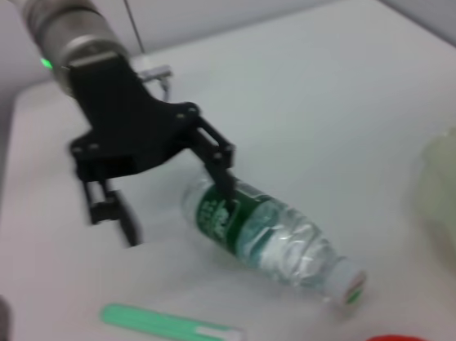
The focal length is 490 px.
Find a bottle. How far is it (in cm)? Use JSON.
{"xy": [270, 236], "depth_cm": 38.9}
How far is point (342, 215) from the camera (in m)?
0.464
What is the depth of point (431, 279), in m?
0.397
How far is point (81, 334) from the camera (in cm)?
40.4
